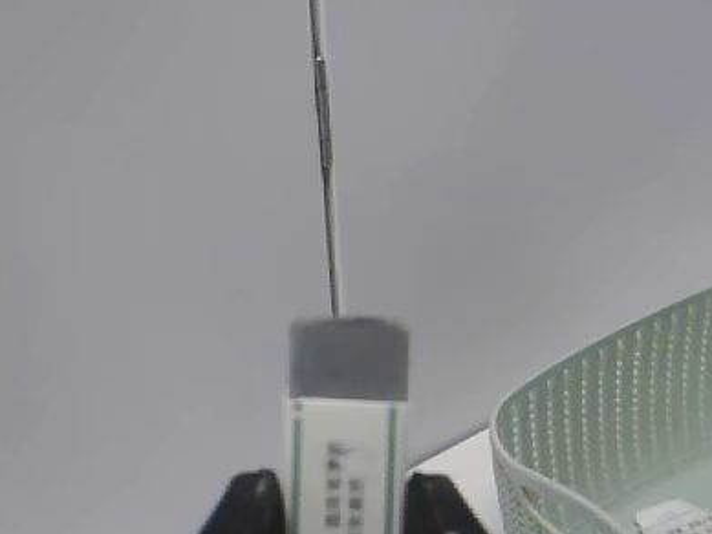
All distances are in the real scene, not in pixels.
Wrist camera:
How far from the spot at column 652, row 480 is the spot at column 324, row 370? Answer: 34.9 cm
Say which is more distant from the camera: the spot at column 324, row 370 or the spot at column 652, row 480. Answer: The spot at column 652, row 480
Verify: the spot at column 90, row 408 has smaller depth from the camera than the spot at column 405, row 209. True or false? Answer: True
